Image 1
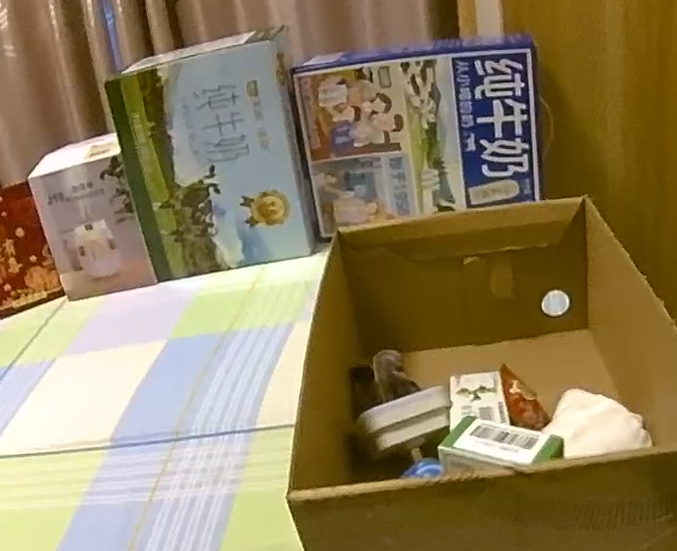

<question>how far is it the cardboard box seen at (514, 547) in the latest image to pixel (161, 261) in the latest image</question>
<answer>689 mm</answer>
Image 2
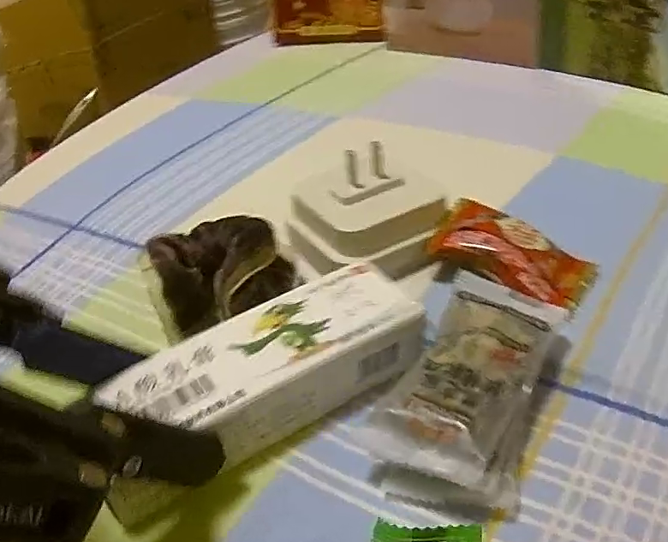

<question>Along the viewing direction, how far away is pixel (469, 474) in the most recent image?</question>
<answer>172 mm</answer>
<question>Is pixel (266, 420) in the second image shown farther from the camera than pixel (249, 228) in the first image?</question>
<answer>no</answer>
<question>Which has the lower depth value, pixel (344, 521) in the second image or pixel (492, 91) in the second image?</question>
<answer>pixel (344, 521) in the second image</answer>
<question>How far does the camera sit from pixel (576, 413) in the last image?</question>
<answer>204 mm</answer>
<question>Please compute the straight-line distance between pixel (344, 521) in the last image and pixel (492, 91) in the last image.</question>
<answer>354 mm</answer>
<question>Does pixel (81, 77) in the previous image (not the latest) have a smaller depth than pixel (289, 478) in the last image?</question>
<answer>no</answer>
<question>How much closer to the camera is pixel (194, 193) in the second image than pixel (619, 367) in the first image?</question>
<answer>162 mm</answer>
